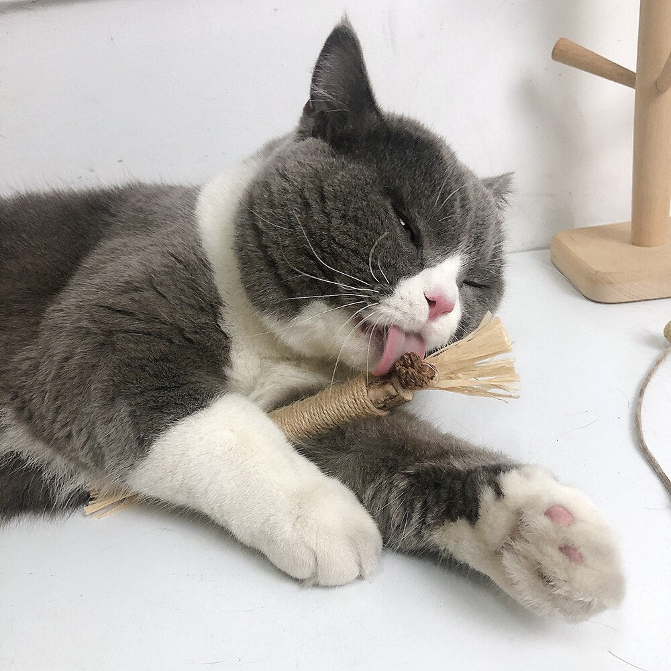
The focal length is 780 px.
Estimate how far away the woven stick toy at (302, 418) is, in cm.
32.4
